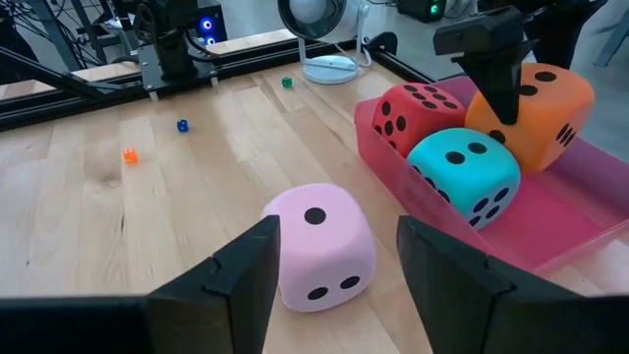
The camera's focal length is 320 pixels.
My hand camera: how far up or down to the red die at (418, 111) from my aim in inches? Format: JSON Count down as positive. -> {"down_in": -0.2}
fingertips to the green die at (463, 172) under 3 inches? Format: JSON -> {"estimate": false}
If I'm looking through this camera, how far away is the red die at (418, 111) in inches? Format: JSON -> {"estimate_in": 11.9}
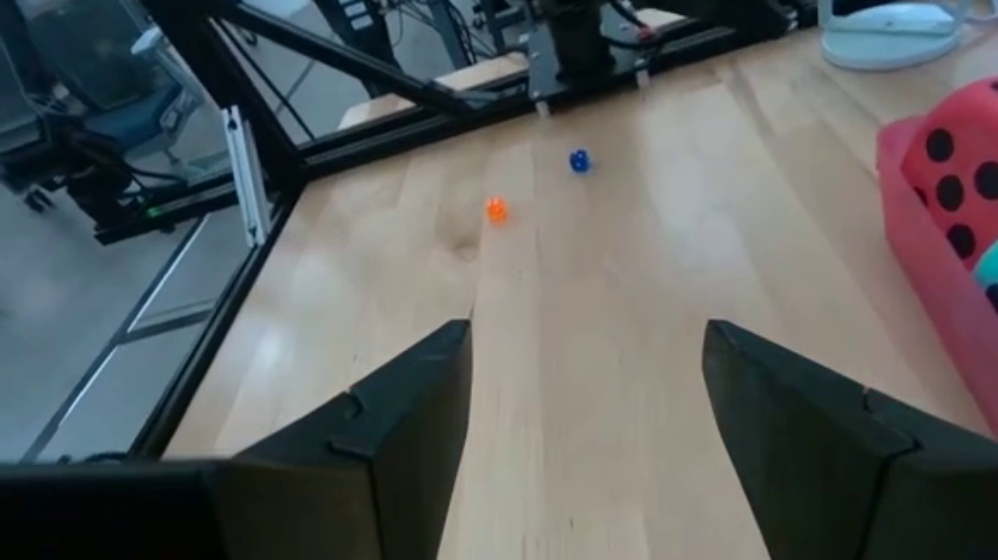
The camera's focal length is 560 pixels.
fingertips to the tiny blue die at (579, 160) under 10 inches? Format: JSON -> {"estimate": false}
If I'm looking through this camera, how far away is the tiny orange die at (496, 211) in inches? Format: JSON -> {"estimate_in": 18.2}
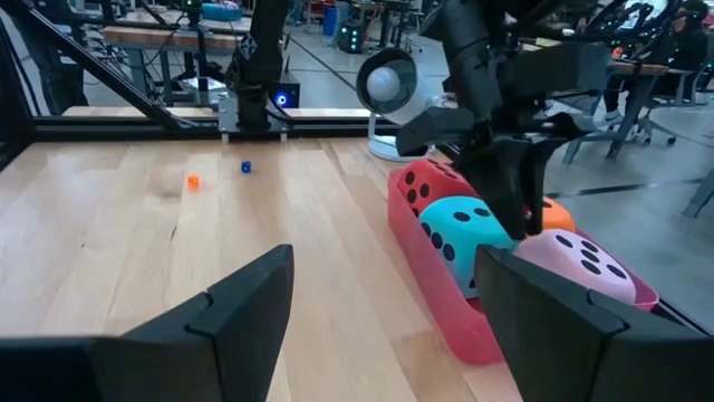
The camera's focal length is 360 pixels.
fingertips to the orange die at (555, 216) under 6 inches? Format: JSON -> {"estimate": false}
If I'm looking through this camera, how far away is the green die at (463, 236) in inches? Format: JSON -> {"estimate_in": 13.4}
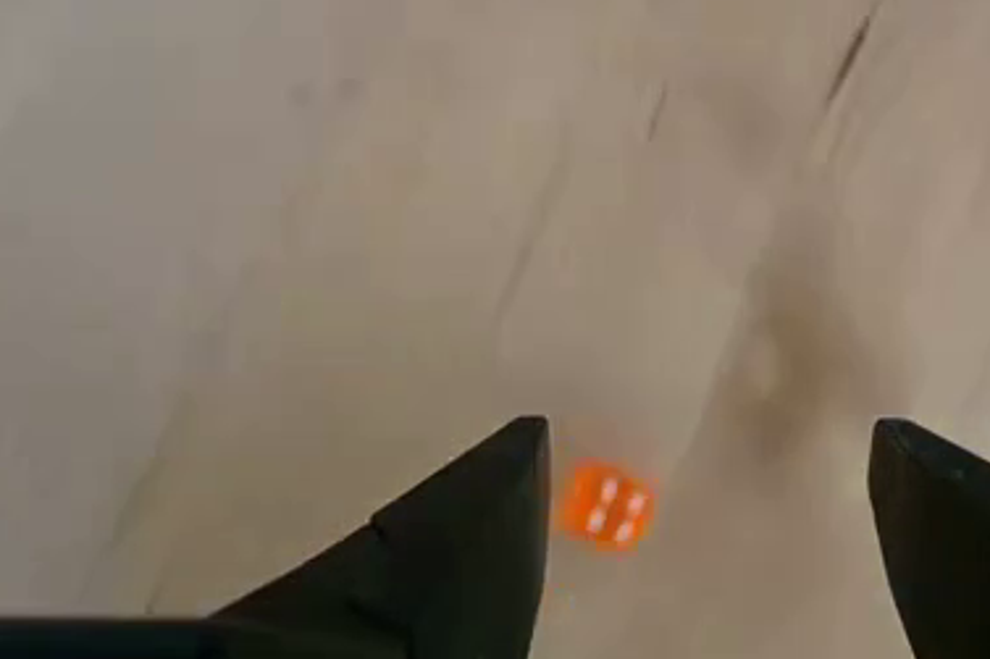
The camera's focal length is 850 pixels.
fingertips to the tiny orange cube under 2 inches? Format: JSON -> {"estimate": false}
